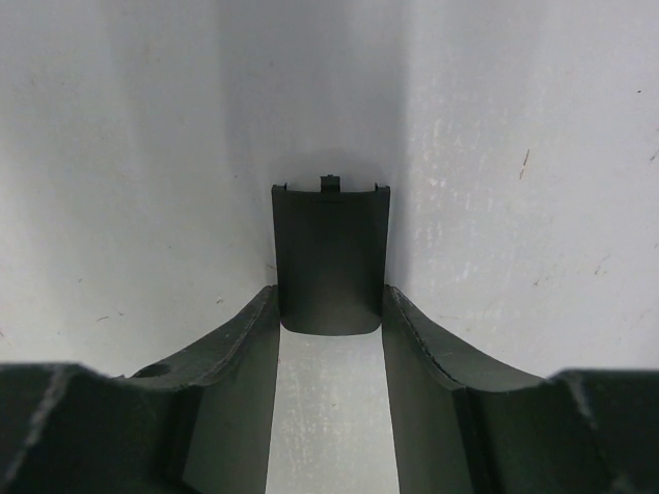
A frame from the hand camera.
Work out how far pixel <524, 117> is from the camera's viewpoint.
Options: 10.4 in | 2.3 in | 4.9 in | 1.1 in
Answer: 4.9 in
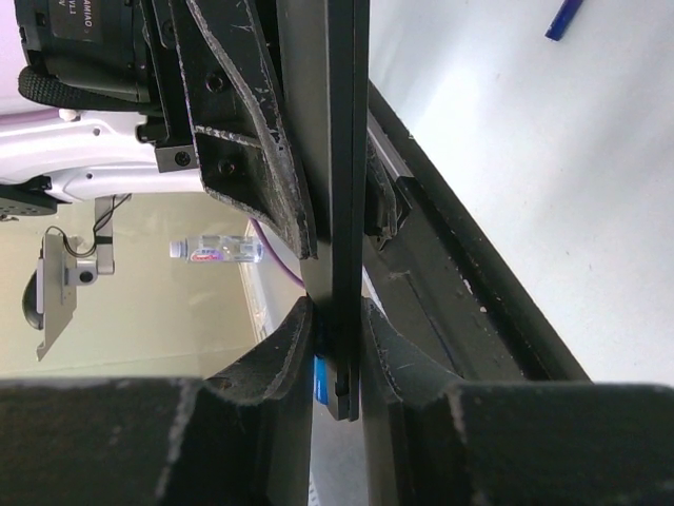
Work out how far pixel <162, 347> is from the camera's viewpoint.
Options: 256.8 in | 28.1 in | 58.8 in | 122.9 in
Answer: 58.8 in
